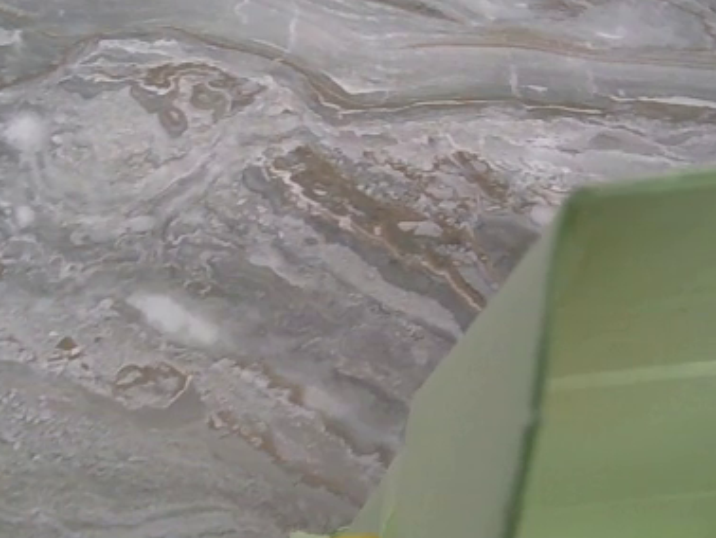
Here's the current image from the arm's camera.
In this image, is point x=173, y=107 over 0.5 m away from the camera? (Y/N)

N

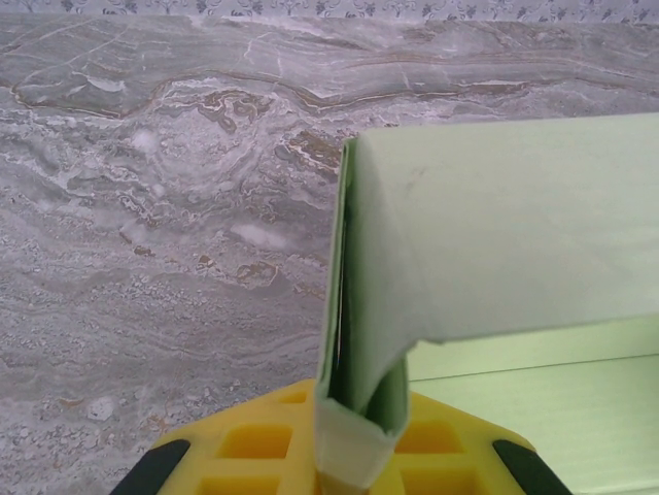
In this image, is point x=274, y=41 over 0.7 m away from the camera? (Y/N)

N

